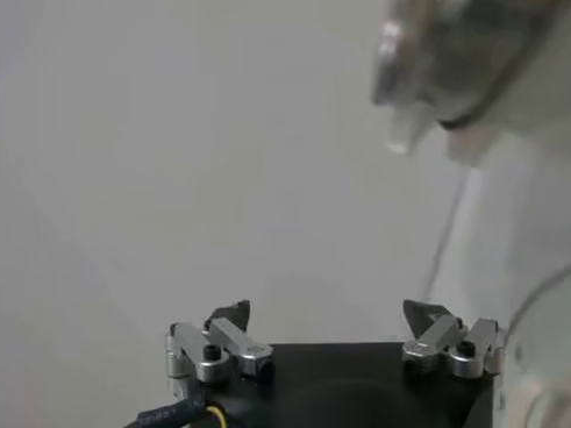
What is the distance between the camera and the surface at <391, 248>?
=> 673 millimeters
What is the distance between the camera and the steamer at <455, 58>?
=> 242 millimeters
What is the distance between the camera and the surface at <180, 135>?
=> 670 millimeters
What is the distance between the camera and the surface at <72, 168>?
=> 694 millimeters
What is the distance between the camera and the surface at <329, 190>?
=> 665 millimeters
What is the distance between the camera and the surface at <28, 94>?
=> 689 millimeters
